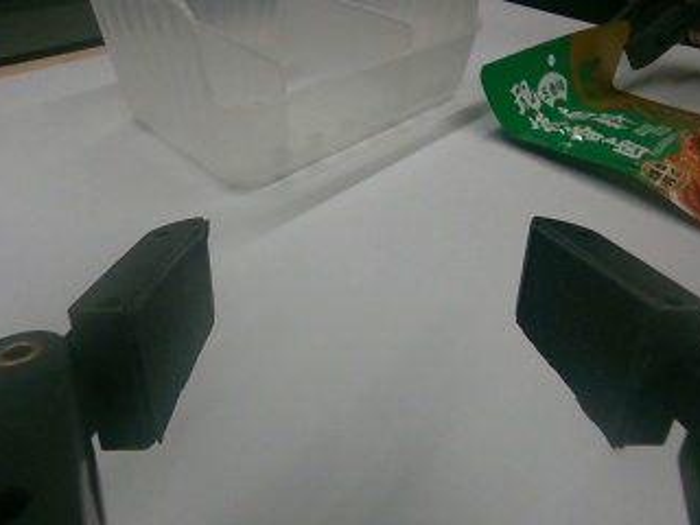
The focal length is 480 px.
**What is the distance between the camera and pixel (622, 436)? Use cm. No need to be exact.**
8 centimeters.

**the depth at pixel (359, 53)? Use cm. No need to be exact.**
33 centimeters.

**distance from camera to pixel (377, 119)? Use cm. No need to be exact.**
30 centimeters.

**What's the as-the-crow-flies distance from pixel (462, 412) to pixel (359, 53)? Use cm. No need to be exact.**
26 centimeters.

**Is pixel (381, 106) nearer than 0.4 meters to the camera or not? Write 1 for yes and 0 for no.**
1

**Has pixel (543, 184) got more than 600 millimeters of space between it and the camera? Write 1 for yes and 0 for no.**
0

